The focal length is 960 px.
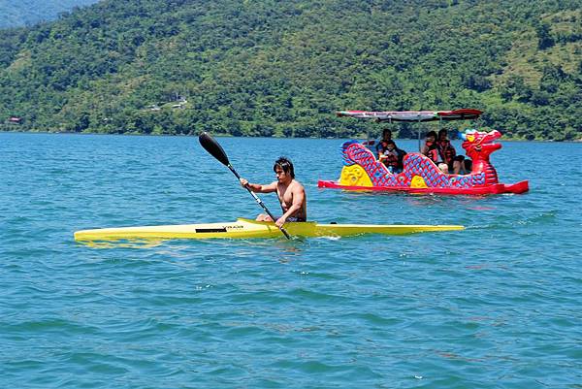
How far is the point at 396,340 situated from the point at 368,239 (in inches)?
268

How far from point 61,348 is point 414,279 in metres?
5.38

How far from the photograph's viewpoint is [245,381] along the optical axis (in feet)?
28.1

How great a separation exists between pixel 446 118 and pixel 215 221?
9355mm

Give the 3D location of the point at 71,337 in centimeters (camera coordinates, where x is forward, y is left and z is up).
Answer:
(984, 225, -146)

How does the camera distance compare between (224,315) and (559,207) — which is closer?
(224,315)

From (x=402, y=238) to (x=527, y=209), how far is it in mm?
7159

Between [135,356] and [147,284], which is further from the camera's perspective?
[147,284]

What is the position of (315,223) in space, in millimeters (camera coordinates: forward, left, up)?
(16203, -418, -491)

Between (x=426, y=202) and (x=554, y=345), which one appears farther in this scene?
(x=426, y=202)

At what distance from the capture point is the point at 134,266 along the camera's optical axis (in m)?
13.5

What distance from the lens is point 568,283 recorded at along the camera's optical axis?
1305 cm

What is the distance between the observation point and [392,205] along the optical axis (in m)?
23.1

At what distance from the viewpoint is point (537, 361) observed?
9.29 metres

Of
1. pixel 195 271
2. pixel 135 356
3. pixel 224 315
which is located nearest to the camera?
pixel 135 356

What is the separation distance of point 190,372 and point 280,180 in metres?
7.37

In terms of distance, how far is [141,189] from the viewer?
95.5 ft

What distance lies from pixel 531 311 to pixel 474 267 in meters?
2.97

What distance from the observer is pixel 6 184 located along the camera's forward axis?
3058 centimetres

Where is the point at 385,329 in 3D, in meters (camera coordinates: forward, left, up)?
(10.30, -1.01, -1.45)

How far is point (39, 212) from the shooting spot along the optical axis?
21.2 m

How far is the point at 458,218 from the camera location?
20.4 metres

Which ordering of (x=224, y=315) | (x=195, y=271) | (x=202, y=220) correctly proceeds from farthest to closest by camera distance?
(x=202, y=220), (x=195, y=271), (x=224, y=315)
